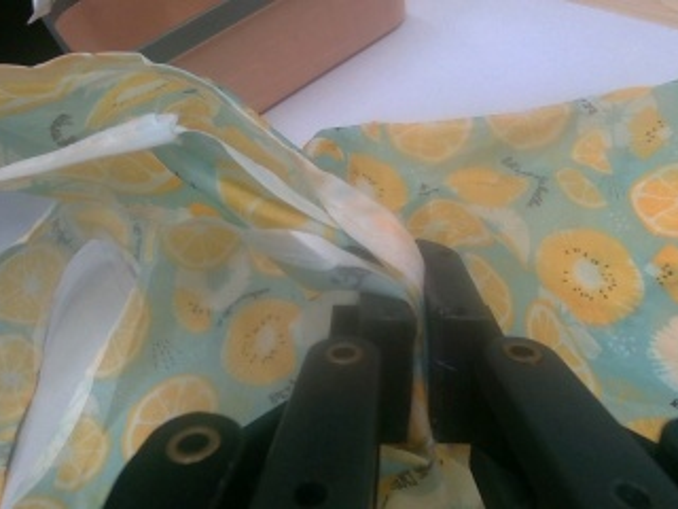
1. Depth reading at pixel column 602, row 387?
[A] 9.1 cm [B] 17.4 cm
[B]
2. Estimate depth: pixel column 376, row 361.
[A] 4.8 cm [B] 7.0 cm [C] 10.4 cm
[B]
3. How far is pixel column 503, row 68 from where the picture was taken?
[A] 32.1 cm [B] 22.5 cm
[A]
4. What distance is the cloth bag near column 657, row 213 from the camera at?
[A] 5.4 cm [B] 21.3 cm [C] 10.7 cm [D] 2.7 cm
[B]
5. Which one's further back, pixel column 176, row 357 or pixel column 359, row 361?
[A] pixel column 176, row 357 [B] pixel column 359, row 361
[A]
6. Pixel column 289, row 342 and pixel column 539, row 293: which one is nearer to the camera?
[A] pixel column 539, row 293 [B] pixel column 289, row 342
[A]
7. Between the cloth bag near column 657, row 213 and pixel column 376, row 361, how far is it?
[A] 10.5 cm [B] 41.8 cm [C] 20.9 cm
[C]
